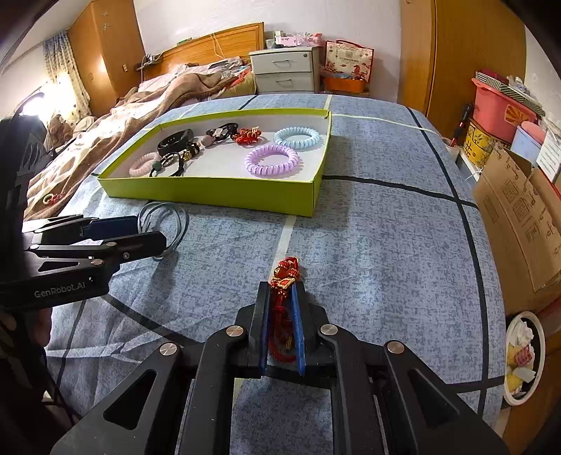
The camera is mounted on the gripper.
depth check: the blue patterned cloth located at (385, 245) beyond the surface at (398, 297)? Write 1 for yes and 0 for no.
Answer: 1
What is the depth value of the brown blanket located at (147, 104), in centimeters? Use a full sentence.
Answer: The distance between the lens and the brown blanket located at (147, 104) is 93.4 centimeters.
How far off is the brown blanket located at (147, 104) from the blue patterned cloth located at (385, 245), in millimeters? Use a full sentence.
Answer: The actual distance between the blue patterned cloth located at (385, 245) and the brown blanket located at (147, 104) is close to 1410 millimeters.
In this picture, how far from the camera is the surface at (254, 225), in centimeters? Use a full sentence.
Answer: The surface at (254, 225) appears at a camera distance of 16.3 centimeters.
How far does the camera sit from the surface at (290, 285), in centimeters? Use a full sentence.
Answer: The camera sees the surface at (290, 285) at a depth of 12.0 centimeters.
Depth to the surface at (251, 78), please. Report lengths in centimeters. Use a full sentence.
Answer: In camera coordinates, the surface at (251, 78) has a depth of 112.7 centimeters.
